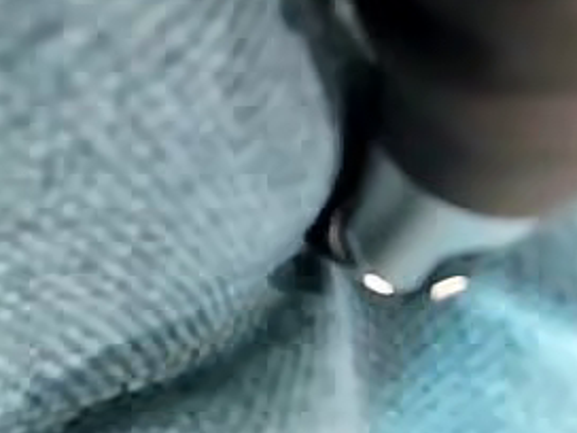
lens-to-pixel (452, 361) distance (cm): 10
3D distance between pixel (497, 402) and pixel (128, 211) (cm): 6
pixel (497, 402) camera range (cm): 10
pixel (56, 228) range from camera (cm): 6
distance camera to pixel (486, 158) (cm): 7
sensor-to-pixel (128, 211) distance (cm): 6
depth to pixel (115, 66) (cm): 6
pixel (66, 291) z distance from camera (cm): 6
